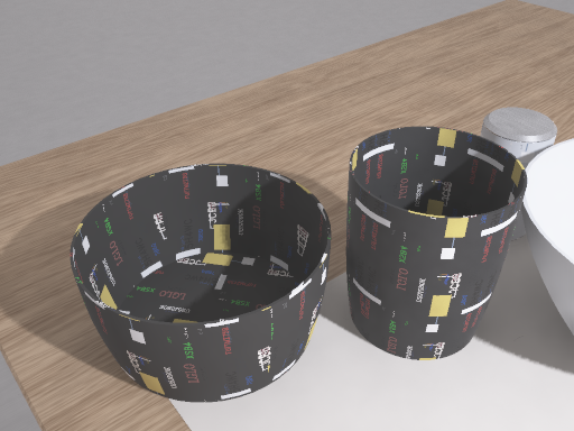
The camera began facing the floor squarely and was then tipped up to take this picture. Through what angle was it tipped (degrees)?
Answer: 54
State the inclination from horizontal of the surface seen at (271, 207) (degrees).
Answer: 85
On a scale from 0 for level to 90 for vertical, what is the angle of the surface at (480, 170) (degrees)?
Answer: 89
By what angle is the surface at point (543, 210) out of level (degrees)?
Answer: 64
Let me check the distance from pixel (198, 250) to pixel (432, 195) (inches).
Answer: 9.1
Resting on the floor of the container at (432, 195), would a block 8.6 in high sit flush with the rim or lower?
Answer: no
